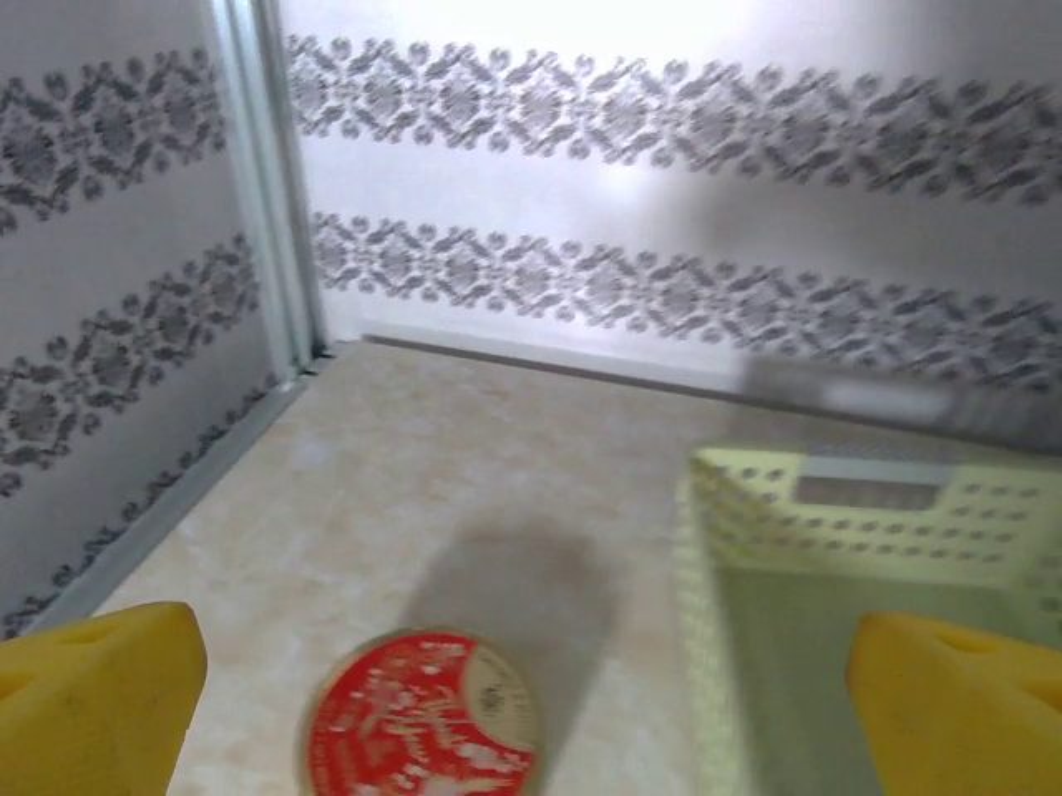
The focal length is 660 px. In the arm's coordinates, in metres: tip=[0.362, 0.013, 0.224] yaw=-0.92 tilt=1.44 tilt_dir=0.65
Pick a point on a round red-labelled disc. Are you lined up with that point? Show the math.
Round red-labelled disc: pixel (423, 723)
Where the gripper would land if lowered straight down: below the image
Offset right in the image ≈ -0.030 m
Offset up in the image ≈ 0.087 m
Image right, in the arm's axes = (cos(yaw), sin(yaw)) = (cos(-0.92), sin(-0.92)) = (0.606, -0.796)
Image up, in the arm's axes = (-sin(yaw), cos(yaw)) = (0.796, 0.606)
Move = offset right × image right + offset up × image up = -0.030 × (0.606, -0.796) + 0.087 × (0.796, 0.606) = (0.051, 0.077) m
New position = tip + move = (0.362, 0.013) + (0.051, 0.077) = (0.413, 0.090) m
Length of the move = √(0.051² + 0.077²) = 0.092 m
Lined up (within 0.02 m)? 0.092 ≥ 0.02, so no
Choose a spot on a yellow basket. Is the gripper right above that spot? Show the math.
Yellow basket: pixel (863, 566)
Where the gripper would land if lowered straight down: below the image
Offset right in the image ≈ 0.211 m
Offset up in the image ≈ 0.205 m
Image right, in the arm's axes = (cos(yaw), sin(yaw)) = (cos(-0.92), sin(-0.92)) = (0.606, -0.796)
Image up, in the arm's axes = (-sin(yaw), cos(yaw)) = (0.796, 0.606)
Move = offset right × image right + offset up × image up = 0.211 × (0.606, -0.796) + 0.205 × (0.796, 0.606) = (0.291, -0.044) m
New position = tip + move = (0.362, 0.013) + (0.291, -0.044) = (0.653, -0.031) m
Length of the move = √(0.291² + (-0.044)²) = 0.294 m
Lined up (within 0.02 m)? 0.294 ≥ 0.02, so no
